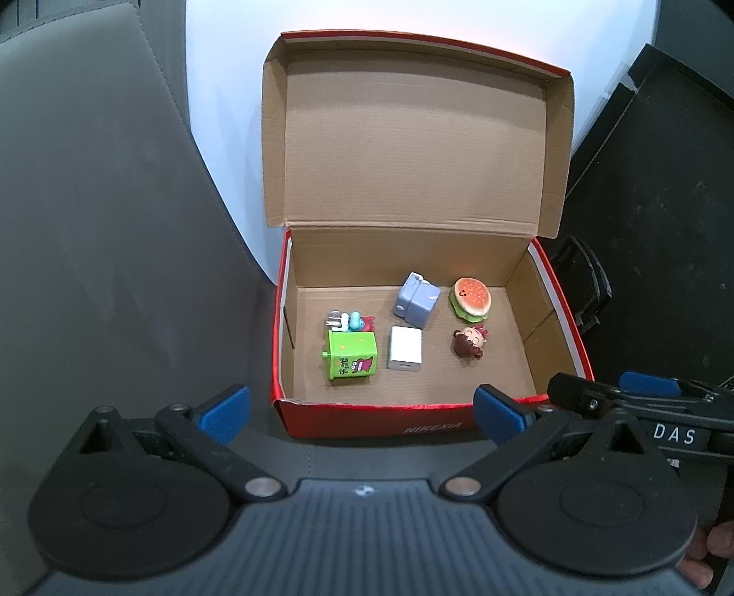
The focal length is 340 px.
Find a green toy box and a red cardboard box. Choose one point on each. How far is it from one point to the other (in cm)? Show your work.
Green toy box: pixel (352, 361), depth ≈ 35.3 cm
Red cardboard box: pixel (367, 419), depth ≈ 29.0 cm
Offset across the image ≈ 4.5 cm
Depth offset = 35.3 - 29.0 = 6.3 cm
Distance = √(offset across the image² + depth offset²) = √(4.5² + 6.3²) = 7.7 cm
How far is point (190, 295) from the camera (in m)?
0.244
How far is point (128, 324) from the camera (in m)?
0.165
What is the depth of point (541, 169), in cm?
36.2
